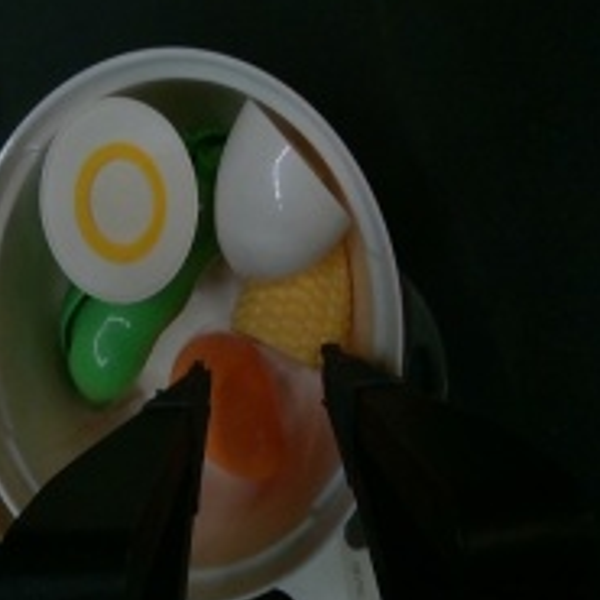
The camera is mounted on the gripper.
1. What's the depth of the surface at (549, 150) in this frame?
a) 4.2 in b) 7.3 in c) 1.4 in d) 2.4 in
b) 7.3 in
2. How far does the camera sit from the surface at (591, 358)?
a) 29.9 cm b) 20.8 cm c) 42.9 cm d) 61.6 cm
b) 20.8 cm
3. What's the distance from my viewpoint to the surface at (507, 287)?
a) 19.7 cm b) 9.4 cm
a) 19.7 cm
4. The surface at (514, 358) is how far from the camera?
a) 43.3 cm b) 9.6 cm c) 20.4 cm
c) 20.4 cm
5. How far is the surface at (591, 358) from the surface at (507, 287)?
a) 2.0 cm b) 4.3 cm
b) 4.3 cm
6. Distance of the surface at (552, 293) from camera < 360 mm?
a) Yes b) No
a) Yes
